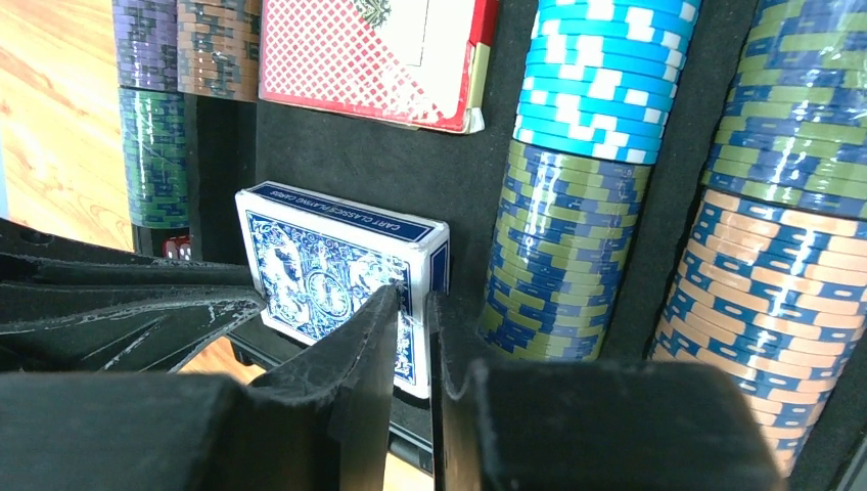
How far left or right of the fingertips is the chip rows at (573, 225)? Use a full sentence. The side-to-side move that centers the gripper on the chip rows at (573, 225) is 4.3 cm to the right.
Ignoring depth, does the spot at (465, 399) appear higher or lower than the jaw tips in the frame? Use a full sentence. The spot at (465, 399) is lower in the frame.
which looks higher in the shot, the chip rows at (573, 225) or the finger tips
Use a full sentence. The chip rows at (573, 225) is higher in the shot.
